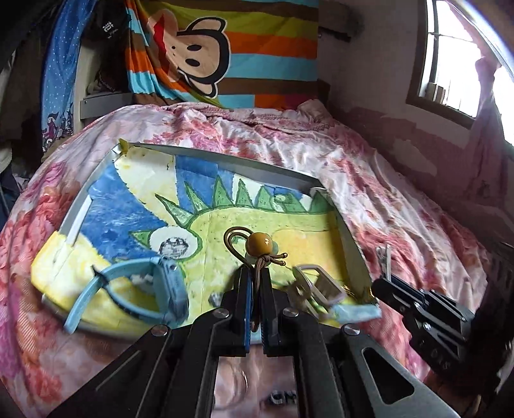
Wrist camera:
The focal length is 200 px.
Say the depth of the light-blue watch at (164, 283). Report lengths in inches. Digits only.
5.1
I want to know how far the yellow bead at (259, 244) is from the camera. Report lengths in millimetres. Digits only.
125
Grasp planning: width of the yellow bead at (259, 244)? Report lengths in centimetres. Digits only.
1.7
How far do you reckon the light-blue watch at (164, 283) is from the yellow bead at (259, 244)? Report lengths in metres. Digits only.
0.075
